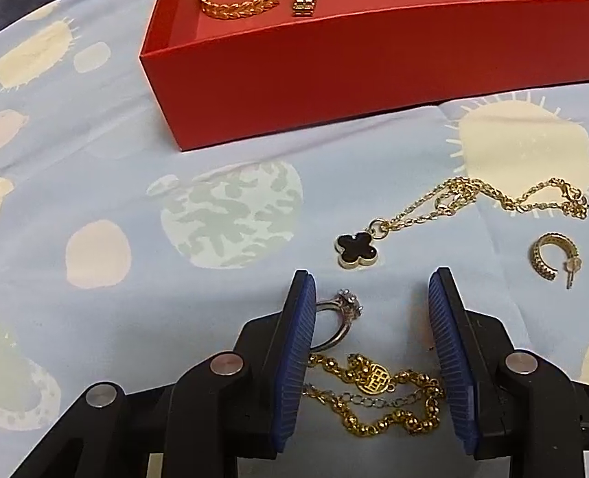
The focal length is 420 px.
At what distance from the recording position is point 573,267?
12.2cm

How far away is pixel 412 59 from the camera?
14.6 centimetres

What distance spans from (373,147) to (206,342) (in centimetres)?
9.2

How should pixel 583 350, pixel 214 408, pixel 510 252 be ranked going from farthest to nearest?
pixel 510 252, pixel 583 350, pixel 214 408

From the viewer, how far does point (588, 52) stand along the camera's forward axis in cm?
14.7

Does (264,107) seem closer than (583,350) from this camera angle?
No

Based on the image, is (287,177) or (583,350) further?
(287,177)

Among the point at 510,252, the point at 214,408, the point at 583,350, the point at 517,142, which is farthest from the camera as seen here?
the point at 517,142

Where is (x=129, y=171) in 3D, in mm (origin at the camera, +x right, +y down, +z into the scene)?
(-70, -26, 169)

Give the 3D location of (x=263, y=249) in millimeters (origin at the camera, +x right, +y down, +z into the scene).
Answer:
(-10, 4, 143)

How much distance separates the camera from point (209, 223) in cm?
14.9

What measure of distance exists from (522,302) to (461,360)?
0.186 feet

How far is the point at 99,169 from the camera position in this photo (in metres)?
0.172

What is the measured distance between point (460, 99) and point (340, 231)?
83mm

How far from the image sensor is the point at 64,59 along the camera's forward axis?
0.228 metres

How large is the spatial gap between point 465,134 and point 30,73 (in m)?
0.264

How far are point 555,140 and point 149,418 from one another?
17.4cm

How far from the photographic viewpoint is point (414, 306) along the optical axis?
127 millimetres

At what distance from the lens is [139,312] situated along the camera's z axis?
136mm

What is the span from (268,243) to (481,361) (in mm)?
84

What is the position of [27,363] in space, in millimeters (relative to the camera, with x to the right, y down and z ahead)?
(-99, 48, 129)

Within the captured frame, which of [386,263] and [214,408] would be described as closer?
[214,408]

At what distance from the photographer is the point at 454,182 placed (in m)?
0.148
